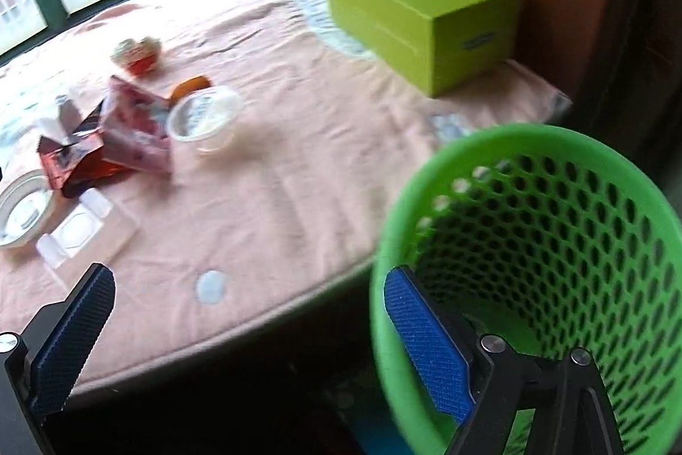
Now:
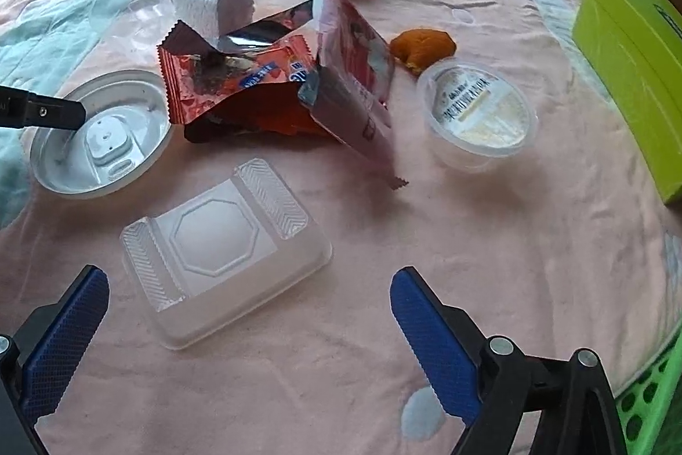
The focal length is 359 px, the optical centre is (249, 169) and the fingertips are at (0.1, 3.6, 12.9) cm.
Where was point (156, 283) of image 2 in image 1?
[53, 258]
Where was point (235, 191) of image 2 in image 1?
[83, 208]
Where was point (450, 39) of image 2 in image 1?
[205, 79]
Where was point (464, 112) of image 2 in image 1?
[199, 121]
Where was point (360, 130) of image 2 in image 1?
[132, 156]
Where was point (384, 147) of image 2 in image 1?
[154, 160]
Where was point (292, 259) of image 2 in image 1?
[120, 231]
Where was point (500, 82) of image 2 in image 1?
[221, 93]
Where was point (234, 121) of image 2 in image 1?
[84, 179]
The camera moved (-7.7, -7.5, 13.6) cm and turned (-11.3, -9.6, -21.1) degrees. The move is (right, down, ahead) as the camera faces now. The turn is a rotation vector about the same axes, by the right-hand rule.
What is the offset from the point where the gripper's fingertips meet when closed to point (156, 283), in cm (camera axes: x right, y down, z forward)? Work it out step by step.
Match in image 1: (53, 258)
Lens distortion: significant, but it mostly cancels in the depth
Without the rotation = (53, 258) rotated by (11.3, 9.6, 21.1) degrees = (121, 124)
Shift in y = 124 - 283 = -159 px
Pixels from centre = 124 - 169 = -45 px
Depth = (focal length · move down - pixels from centre · move ahead) / shift = (359 · (-7.5) - (-45) · 13.6) / (-159) = (-2692.5 - (-612)) / (-159) = -2080.5 / (-159) = 13.1 cm
Right of the camera ≈ -3.6 cm
Down from the camera ≈ 4.4 cm
Offset = (right, down, depth) - fingertips = (-3.6, 4.4, 13.1) - (0.1, 3.6, 12.9) = (-3.7, 0.8, 0.2) cm
Between the fingers? maybe
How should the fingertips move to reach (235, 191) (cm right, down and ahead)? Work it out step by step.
Match in image 1: (83, 208)
Lens distortion: significant, but it mostly cancels in the depth
Without the rotation = (83, 208) rotated by (11.3, 9.6, 21.1) degrees = (159, 89)
Shift in y = 89 - 191 = -102 px
Pixels from centre = 89 - 169 = -80 px
Depth = (focal length · move down - pixels from centre · move ahead) / shift = (359 · (-7.5) - (-80) · 13.6) / (-102) = (-2692.5 - (-1088)) / (-102) = -1604.5 / (-102) = 15.7 cm
Right of the camera = (x - centre x) · depth / focal length = (235 - 249) · 15.7 / 359 = -0.6 cm
Down from the camera = (y - centre y) · depth / focal length = (191 - 169) · 15.7 / 359 = 1.0 cm
Offset = (right, down, depth) - fingertips = (-0.6, 1.0, 15.7) - (0.1, 3.6, 12.9) = (-0.7, -2.6, 2.8) cm
Between the fingers? no
